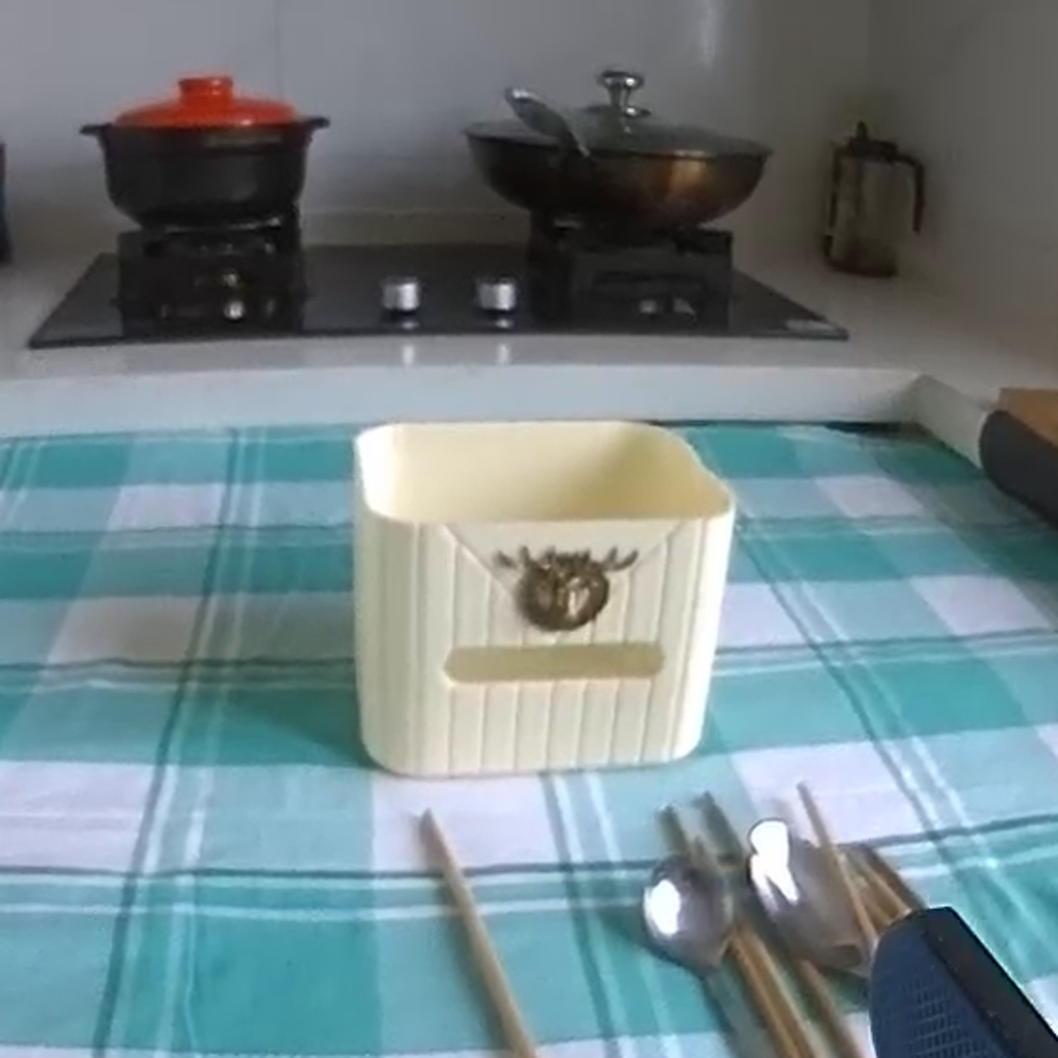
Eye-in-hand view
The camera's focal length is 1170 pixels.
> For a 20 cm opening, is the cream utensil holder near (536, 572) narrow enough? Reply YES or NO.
YES
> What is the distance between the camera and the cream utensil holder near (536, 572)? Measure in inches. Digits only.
18.8
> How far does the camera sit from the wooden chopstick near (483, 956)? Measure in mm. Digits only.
418
